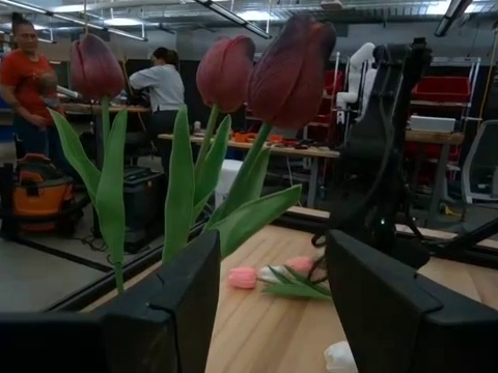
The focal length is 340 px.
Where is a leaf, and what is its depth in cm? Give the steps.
Pixel: (178, 231)
Edge pixels: (168, 184), (194, 185)
Size in pixels = √((194 - 168)² + (185 - 184)²) = 26 px
Actual size ≈ 1.6 cm
Distance = focal length · actual size / size in pixels = 340 · 1.6 / 26 = 20.9 cm
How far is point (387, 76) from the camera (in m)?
0.499
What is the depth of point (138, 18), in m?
4.958
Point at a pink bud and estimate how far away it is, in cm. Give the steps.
Pixel: (243, 275)
Edge pixels: (228, 278), (255, 278)
Size in pixels = 255 - 228 = 27 px
Actual size ≈ 4.4 cm
Distance = focal length · actual size / size in pixels = 340 · 4.4 / 27 = 55.4 cm
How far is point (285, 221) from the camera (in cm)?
81.2
